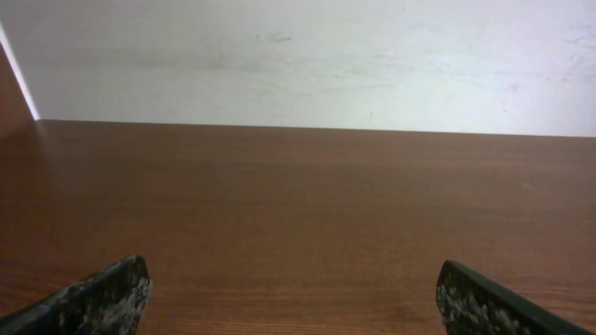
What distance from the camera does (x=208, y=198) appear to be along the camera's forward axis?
413 millimetres

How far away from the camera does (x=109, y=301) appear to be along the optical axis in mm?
75

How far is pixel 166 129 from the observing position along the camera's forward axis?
1.992 ft

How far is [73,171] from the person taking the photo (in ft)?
1.52

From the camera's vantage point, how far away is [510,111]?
59.5cm

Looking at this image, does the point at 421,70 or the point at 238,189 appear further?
the point at 421,70

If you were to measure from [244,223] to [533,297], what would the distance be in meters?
0.31

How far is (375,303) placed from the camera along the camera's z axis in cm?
27.9

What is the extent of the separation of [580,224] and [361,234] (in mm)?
288

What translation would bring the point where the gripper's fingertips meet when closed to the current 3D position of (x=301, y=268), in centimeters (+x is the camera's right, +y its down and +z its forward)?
(0.4, 7.0, 21.8)

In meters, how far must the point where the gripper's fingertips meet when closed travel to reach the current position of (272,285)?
0.22

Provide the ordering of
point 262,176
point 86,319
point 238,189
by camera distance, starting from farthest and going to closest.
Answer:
1. point 262,176
2. point 238,189
3. point 86,319

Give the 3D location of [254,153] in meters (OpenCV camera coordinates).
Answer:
(-0.077, -0.026, 0.529)

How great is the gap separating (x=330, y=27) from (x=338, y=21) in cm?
1.7

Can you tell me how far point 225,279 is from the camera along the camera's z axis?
299 mm

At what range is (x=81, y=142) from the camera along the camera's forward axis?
0.55 m

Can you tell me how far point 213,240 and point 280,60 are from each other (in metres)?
0.37

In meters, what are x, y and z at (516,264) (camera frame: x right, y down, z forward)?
(0.236, 0.105, 0.325)

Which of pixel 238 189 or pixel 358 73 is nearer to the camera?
pixel 238 189

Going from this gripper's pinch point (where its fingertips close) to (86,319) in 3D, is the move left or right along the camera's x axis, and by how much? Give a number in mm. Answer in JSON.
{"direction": "left", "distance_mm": 47}

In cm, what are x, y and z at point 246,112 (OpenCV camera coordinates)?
(-10.8, -11.6, 62.3)

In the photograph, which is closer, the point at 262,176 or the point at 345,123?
the point at 262,176

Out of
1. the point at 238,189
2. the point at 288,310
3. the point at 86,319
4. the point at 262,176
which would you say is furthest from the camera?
the point at 262,176

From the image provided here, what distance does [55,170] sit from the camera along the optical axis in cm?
46.5

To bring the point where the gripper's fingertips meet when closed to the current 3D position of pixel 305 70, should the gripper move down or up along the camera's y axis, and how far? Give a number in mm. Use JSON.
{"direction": "up", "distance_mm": 220}

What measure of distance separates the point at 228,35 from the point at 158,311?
466 mm

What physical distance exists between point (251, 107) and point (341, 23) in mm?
232
